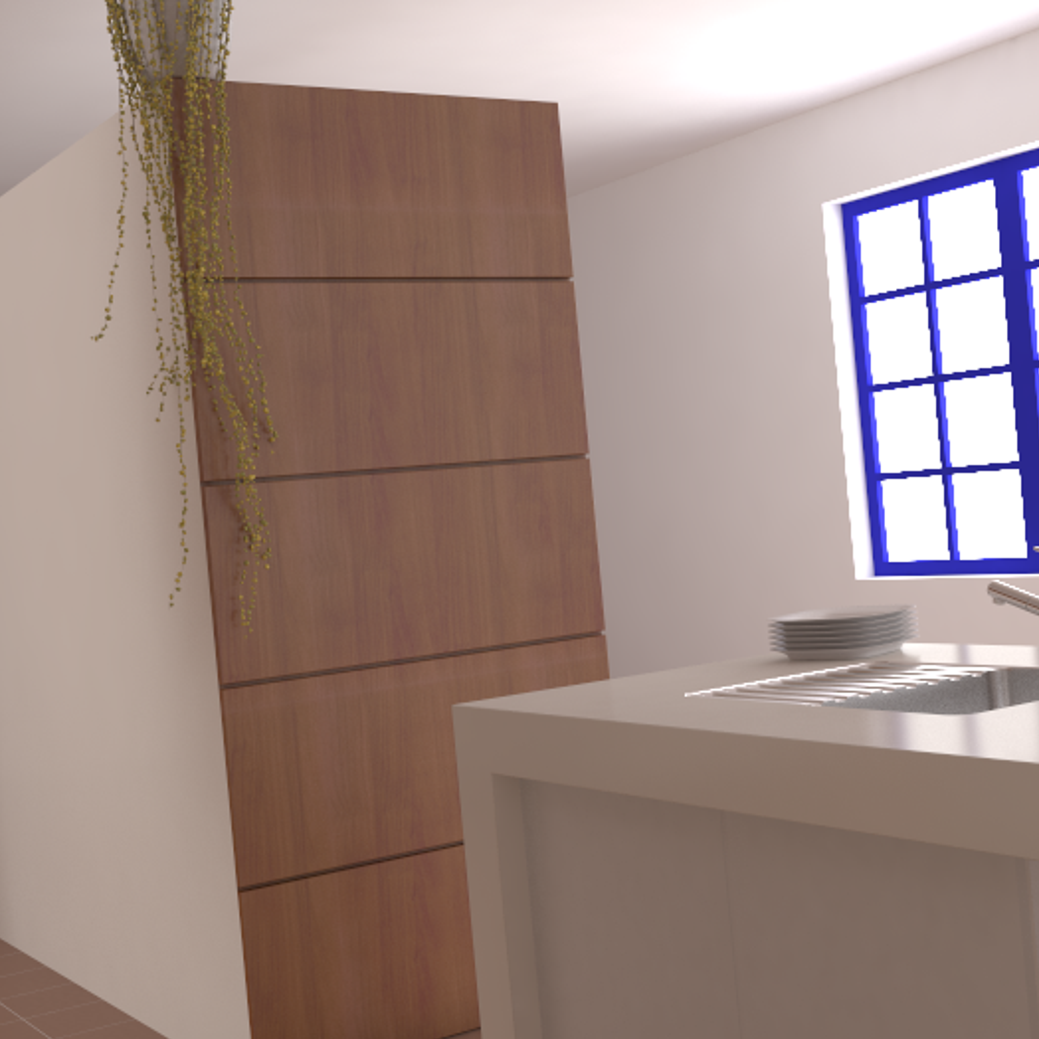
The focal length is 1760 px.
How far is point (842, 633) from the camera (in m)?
2.989
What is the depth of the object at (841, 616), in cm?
299.9
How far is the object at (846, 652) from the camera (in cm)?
299.9
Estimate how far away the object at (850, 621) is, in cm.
299.9
